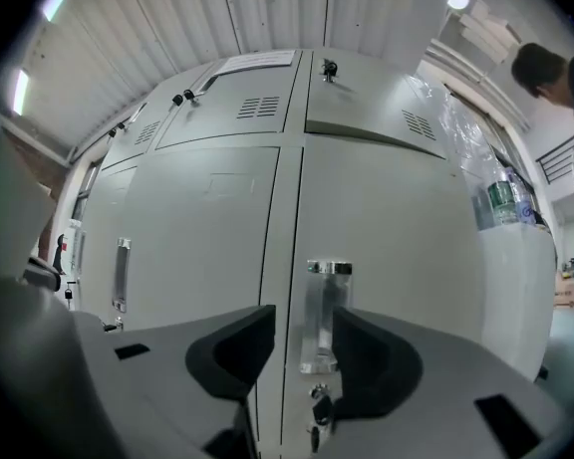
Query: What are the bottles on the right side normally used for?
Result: Holding drinks
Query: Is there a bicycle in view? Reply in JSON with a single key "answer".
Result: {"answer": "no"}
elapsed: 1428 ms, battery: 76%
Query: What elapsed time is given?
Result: 1428 ms
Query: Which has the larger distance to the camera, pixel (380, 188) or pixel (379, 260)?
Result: pixel (380, 188)
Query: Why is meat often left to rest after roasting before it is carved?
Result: Resting helps the meat hold on to its juices when it is cut.
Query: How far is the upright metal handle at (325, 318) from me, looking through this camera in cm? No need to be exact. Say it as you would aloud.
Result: thirteen centimetres
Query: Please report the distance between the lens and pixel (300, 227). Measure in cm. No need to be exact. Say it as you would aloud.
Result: fifteen centimetres
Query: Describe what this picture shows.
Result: A wide-angle view from behind a gripper's two dark-tipped fingers shows a tall pale metal cabinet with several doors and handles, with bottles and part of a person's head off to the right.
